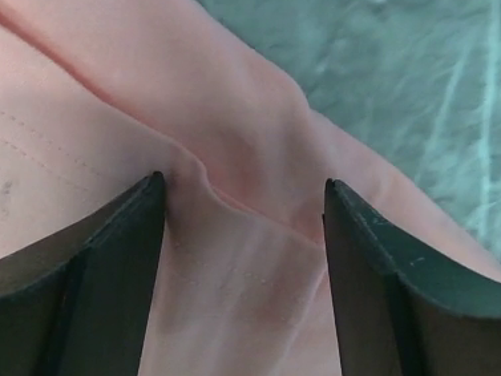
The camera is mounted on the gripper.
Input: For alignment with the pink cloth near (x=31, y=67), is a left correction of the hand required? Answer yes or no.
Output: yes
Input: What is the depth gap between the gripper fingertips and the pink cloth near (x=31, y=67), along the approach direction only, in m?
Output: 0.010 metres
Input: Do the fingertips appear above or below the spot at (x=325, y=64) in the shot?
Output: below
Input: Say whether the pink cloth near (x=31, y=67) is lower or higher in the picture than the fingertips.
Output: higher
